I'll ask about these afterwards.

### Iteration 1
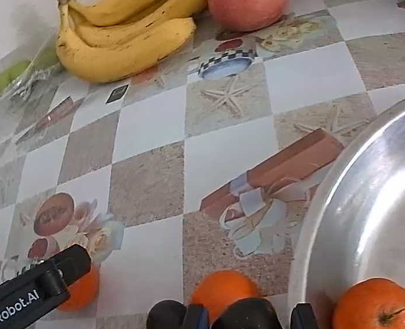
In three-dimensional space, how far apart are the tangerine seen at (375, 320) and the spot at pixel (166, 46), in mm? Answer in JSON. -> {"estimate_mm": 288}

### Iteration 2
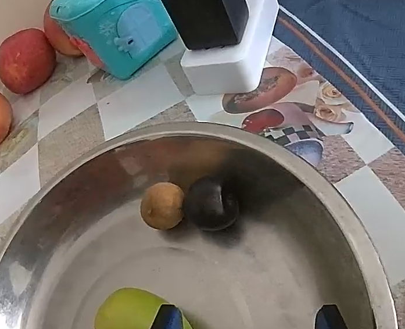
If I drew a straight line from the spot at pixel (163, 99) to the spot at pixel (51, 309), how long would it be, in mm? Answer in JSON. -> {"estimate_mm": 170}
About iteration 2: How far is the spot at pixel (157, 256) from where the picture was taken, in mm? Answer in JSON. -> {"estimate_mm": 194}
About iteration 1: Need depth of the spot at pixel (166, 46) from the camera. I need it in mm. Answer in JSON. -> {"estimate_mm": 325}

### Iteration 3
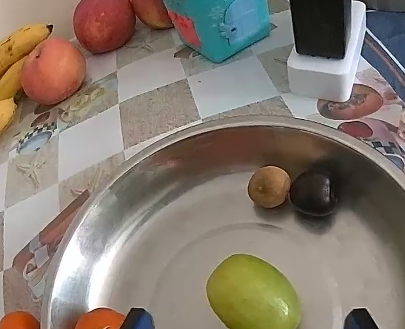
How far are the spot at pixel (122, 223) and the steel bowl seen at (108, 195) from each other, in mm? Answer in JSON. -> {"estimate_mm": 22}
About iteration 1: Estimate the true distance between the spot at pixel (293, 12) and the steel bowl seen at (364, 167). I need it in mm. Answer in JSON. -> {"estimate_mm": 209}
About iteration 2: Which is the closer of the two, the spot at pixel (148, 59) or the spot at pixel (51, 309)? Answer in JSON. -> {"estimate": "spot at pixel (51, 309)"}

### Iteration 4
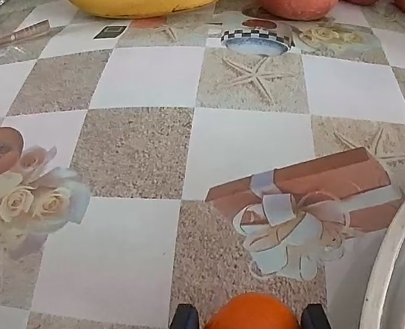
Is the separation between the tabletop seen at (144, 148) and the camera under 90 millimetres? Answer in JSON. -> {"estimate": false}

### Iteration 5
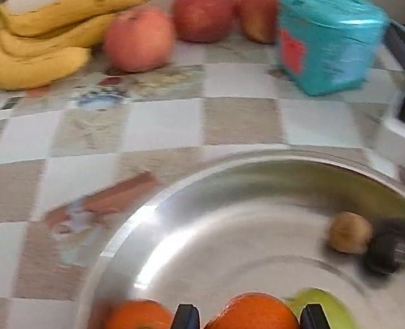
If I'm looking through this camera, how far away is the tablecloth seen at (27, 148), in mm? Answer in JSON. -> {"estimate_mm": 299}
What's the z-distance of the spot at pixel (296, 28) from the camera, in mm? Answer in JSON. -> {"estimate_mm": 286}
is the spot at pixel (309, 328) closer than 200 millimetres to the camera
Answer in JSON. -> {"estimate": true}
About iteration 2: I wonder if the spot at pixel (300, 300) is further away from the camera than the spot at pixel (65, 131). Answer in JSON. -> {"estimate": false}
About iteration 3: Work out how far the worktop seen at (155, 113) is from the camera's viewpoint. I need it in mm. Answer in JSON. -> {"estimate_mm": 302}
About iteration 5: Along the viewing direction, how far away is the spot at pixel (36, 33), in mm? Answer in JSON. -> {"estimate_mm": 388}
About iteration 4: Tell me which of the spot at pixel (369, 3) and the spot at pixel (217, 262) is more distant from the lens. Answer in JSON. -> {"estimate": "spot at pixel (369, 3)"}
